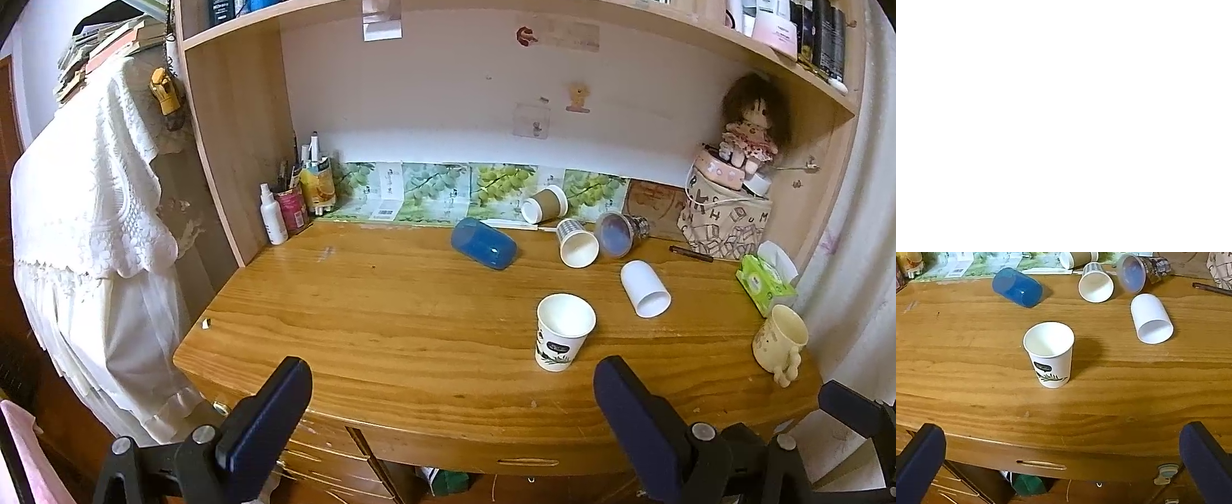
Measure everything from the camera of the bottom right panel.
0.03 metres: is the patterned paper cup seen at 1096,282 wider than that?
yes
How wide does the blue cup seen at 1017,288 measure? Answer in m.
0.065 metres
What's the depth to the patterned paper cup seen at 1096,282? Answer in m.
0.577 metres
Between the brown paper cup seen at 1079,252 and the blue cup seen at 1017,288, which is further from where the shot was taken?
the brown paper cup
